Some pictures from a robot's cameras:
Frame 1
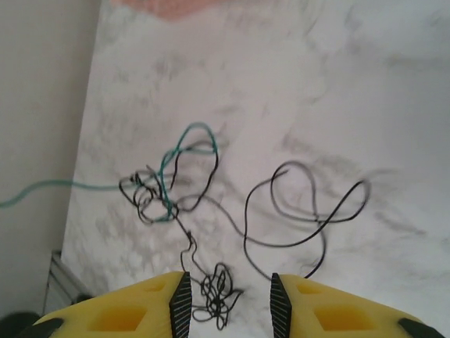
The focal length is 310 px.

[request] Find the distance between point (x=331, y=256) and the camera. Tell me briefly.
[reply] Close to 8.6 in.
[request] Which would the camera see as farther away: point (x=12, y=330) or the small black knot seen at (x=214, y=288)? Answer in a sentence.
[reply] Point (x=12, y=330) is deeper.
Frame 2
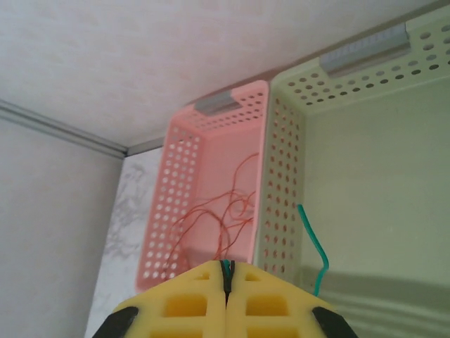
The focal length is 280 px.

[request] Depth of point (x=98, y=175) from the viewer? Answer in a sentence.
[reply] The depth is 29.8 in.
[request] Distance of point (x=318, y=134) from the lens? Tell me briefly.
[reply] 14.2 in from the camera.
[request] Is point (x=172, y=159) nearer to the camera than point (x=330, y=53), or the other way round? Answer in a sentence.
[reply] It looks like point (x=330, y=53) is nearer.
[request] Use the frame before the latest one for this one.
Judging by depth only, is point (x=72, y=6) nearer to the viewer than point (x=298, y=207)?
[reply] no
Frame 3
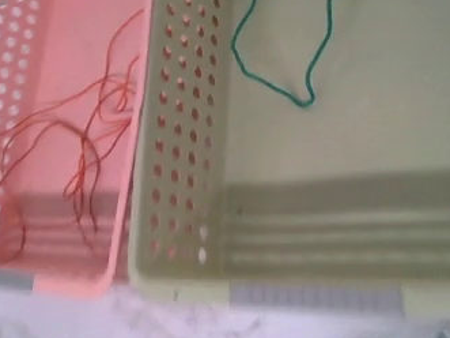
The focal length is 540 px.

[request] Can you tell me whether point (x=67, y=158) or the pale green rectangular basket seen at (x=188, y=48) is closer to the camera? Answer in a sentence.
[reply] Pretty sure it's the pale green rectangular basket seen at (x=188, y=48).
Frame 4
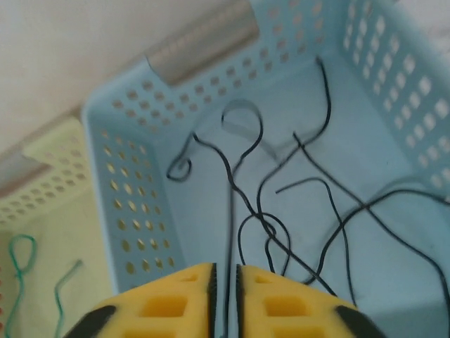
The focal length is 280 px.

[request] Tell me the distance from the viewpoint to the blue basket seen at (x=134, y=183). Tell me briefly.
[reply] 8.7 in.
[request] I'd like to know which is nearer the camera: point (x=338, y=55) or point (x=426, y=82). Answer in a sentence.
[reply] Pretty sure it's point (x=426, y=82).
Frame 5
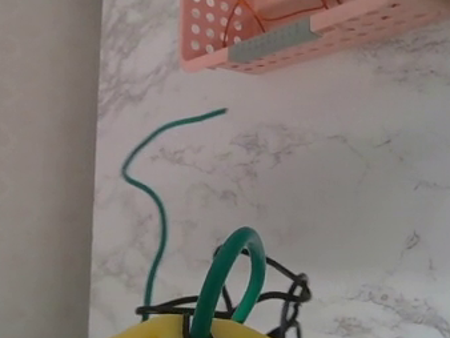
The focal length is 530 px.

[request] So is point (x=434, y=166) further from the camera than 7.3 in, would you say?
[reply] yes
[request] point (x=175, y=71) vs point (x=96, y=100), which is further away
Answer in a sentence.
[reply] Point (x=96, y=100) is further away.
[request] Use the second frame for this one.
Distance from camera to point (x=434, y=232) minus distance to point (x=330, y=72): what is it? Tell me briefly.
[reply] Approximately -2.1 in.
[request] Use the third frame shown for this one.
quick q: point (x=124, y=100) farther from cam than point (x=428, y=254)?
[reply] yes
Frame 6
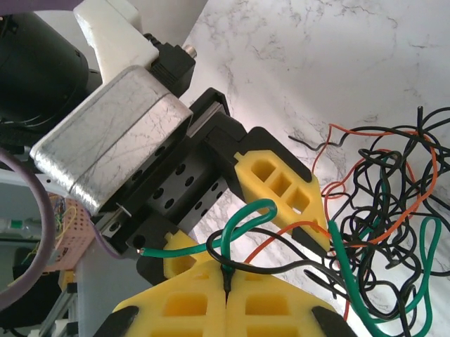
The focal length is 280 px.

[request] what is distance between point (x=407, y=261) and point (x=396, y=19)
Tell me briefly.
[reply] Close to 8.7 in.
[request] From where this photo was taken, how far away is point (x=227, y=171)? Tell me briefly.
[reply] Looks like 6.1 in.
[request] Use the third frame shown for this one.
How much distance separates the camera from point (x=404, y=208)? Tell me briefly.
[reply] Somewhere near 11.8 in.
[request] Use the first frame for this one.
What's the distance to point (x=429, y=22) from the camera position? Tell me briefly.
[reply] Around 7.4 in.
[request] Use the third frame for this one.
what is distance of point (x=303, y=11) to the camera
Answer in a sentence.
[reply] That's 14.4 in.
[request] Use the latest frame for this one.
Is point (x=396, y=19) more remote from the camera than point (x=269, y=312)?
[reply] yes
